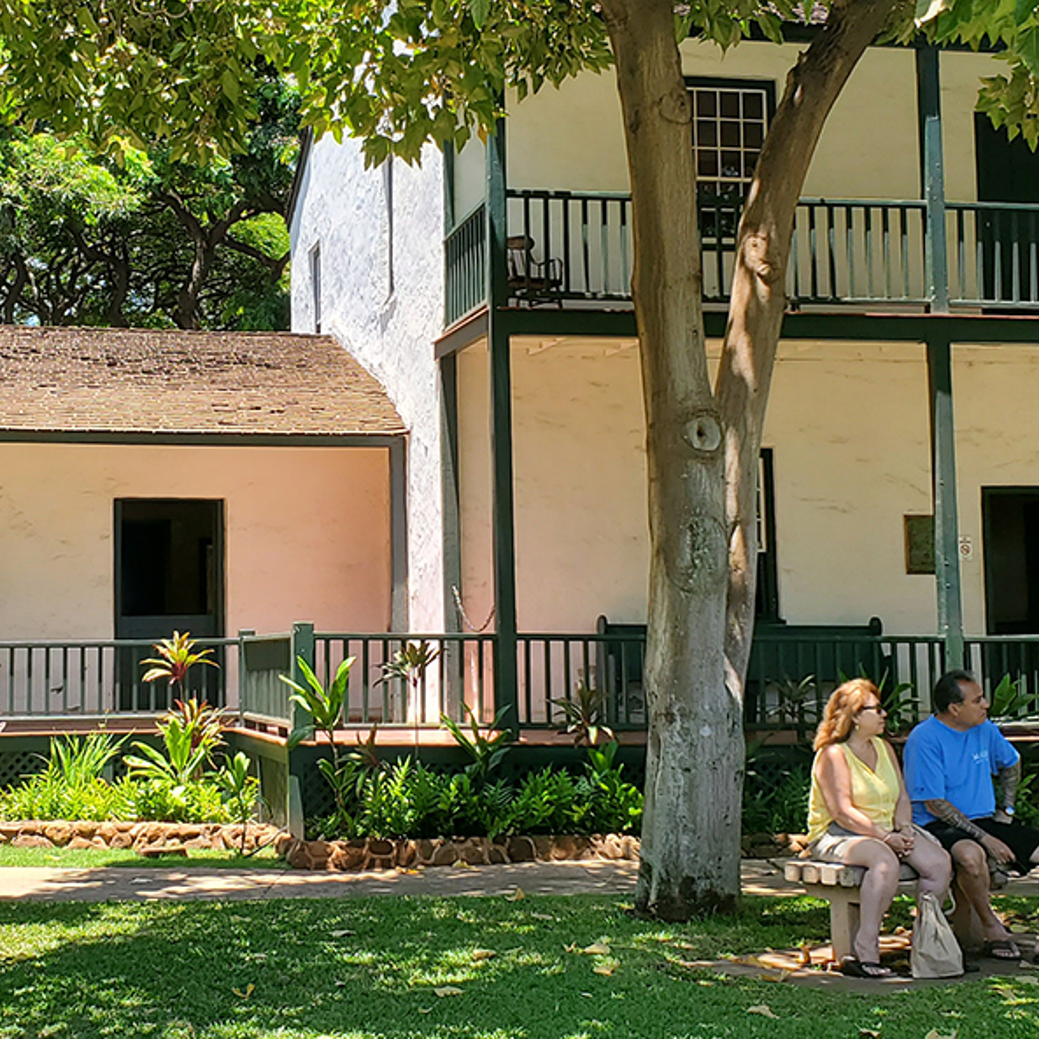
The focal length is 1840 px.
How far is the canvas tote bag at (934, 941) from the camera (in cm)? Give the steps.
Edges: (929, 893), (929, 978)
Real size: about 35.9 cm
Size in the image = 978 - 893 = 85 px
Distance = focal length * real size / size in the image = 1840 * 35.9 / 85 = 777.1 cm
